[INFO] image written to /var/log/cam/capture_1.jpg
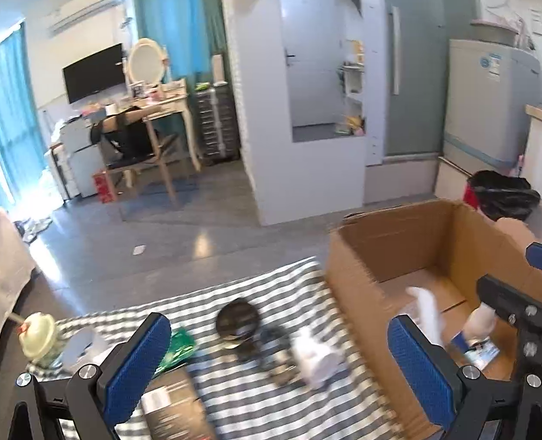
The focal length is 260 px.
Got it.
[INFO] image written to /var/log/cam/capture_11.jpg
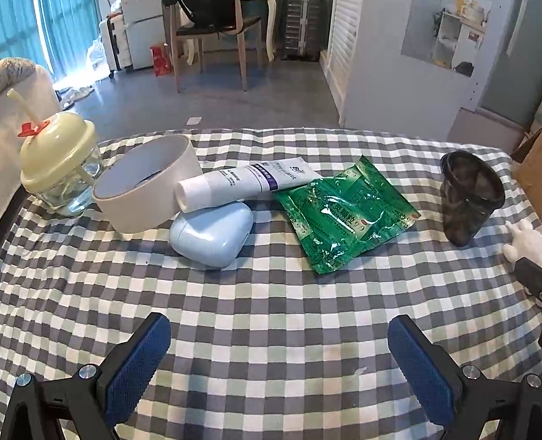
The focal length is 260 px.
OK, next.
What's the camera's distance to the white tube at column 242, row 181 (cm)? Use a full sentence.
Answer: From the lens, the white tube at column 242, row 181 is about 16.5 cm away.
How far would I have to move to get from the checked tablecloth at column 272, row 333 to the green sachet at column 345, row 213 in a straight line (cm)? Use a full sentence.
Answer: The direct distance between the checked tablecloth at column 272, row 333 and the green sachet at column 345, row 213 works out to 9.1 cm.
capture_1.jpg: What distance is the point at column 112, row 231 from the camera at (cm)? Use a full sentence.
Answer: The point at column 112, row 231 sits 164.0 cm from the camera.
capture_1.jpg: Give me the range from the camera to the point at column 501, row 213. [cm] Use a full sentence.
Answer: Looking through the camera, the point at column 501, row 213 is about 85.5 cm away.
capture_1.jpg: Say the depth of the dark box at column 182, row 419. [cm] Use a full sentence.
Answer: The estimated depth of the dark box at column 182, row 419 from the camera is 21.0 cm.
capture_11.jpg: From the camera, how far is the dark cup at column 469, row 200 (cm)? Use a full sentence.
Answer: From the look of it, the dark cup at column 469, row 200 is 14.5 cm from the camera.
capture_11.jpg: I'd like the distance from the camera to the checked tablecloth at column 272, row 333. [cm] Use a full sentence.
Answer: The camera sees the checked tablecloth at column 272, row 333 at a depth of 13.4 cm.
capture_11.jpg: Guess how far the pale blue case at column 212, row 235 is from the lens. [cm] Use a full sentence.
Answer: The distance from the camera to the pale blue case at column 212, row 235 comes out to 15.4 cm.
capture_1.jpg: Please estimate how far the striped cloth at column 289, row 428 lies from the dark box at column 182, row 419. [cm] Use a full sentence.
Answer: The estimated distance from the dark box at column 182, row 419 to the striped cloth at column 289, row 428 is 11.6 cm.
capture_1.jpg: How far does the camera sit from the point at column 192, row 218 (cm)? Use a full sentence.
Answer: The camera depth at the point at column 192, row 218 is 163.2 cm.
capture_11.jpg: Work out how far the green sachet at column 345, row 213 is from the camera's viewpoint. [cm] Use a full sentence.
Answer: Measured from the camera, the green sachet at column 345, row 213 is 17.3 cm away.
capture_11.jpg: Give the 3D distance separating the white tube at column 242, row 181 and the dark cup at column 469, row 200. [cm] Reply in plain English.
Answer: Straight-line distance, the white tube at column 242, row 181 to the dark cup at column 469, row 200: 15.6 cm.
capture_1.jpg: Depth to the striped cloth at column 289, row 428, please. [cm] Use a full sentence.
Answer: The striped cloth at column 289, row 428 lies at roughly 21.6 cm from the camera.
